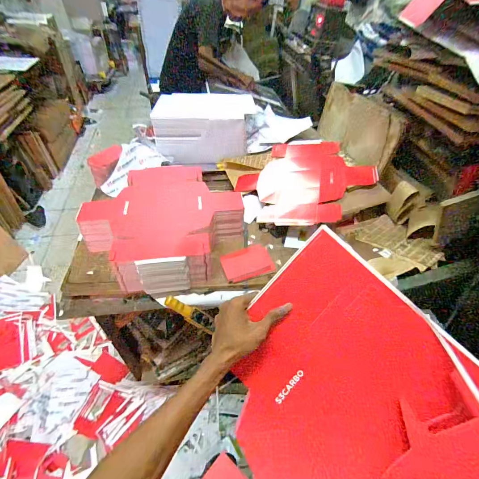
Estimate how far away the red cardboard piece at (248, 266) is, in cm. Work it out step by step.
Endpoints: (223, 272), (270, 256)
Physical span ≈ 14.8 cm
Span in pixels = √((270 − 223)² + (272 − 256)²) = 50 px
Focal length ≈ 280 px
Distance = focal length × physical span / span in pixels = 280 × 14.8 / 50 = 82.9 cm
